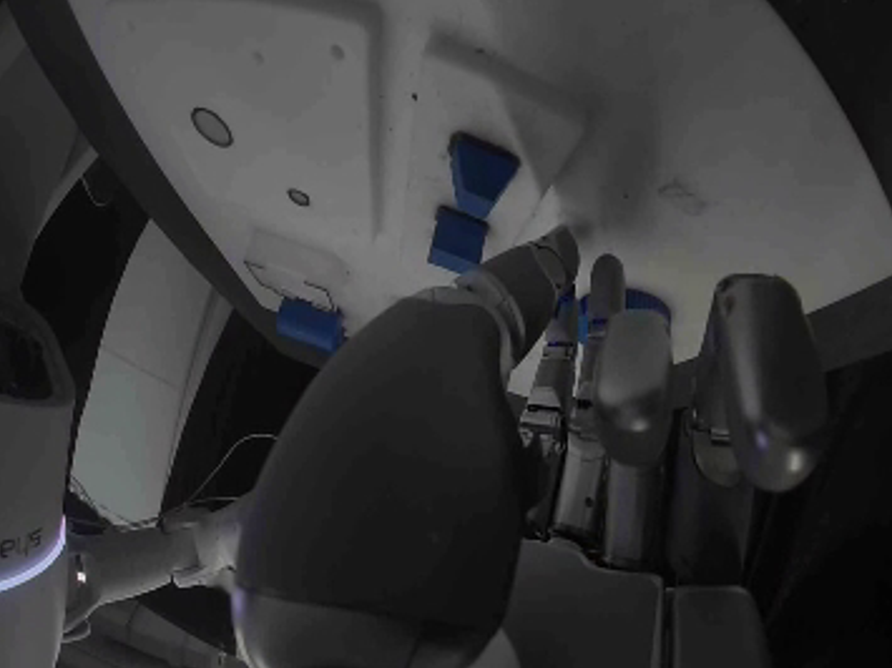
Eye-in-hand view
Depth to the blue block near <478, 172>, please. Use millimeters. 106 millimeters
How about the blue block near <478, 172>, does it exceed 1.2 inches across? nope
